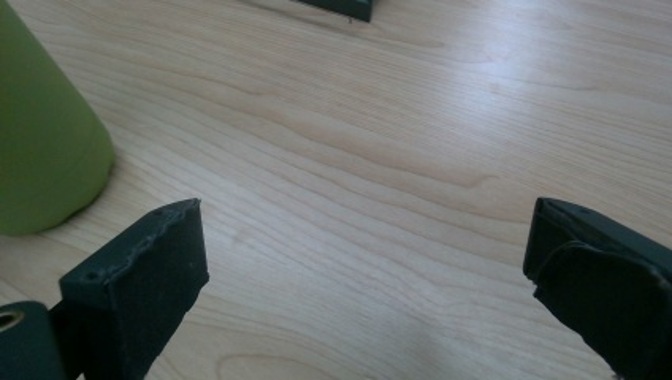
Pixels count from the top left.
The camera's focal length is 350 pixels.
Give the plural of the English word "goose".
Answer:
Geese
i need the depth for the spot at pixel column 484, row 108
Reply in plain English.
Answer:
The camera sees the spot at pixel column 484, row 108 at a depth of 201 millimetres.
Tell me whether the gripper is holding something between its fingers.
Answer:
No, there is nothing between the gripper's fingers.
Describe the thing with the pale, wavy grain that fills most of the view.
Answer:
It is a light wooden or wood-look surface, like a tabletop.
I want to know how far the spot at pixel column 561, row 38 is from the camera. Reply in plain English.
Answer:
Along the camera's viewing axis, the spot at pixel column 561, row 38 is 241 millimetres out.
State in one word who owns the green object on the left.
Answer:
Unknown
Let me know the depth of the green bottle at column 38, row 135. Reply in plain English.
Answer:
Seen from the camera, the green bottle at column 38, row 135 lies at a depth of 128 millimetres.
